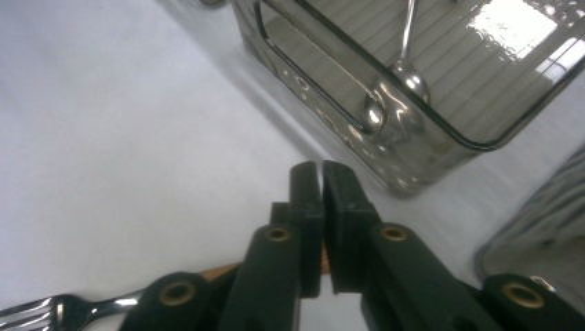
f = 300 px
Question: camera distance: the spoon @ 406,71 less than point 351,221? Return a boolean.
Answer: false

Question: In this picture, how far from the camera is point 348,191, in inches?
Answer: Seen from the camera, point 348,191 lies at a depth of 3.3 inches.

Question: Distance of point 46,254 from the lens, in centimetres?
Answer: Point 46,254 sits 16.3 centimetres from the camera.

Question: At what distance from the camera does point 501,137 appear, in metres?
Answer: The distance between the lens and point 501,137 is 0.091 metres.

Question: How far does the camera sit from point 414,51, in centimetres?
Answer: The distance between the lens and point 414,51 is 19.2 centimetres.

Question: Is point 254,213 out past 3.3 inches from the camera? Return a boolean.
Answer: true

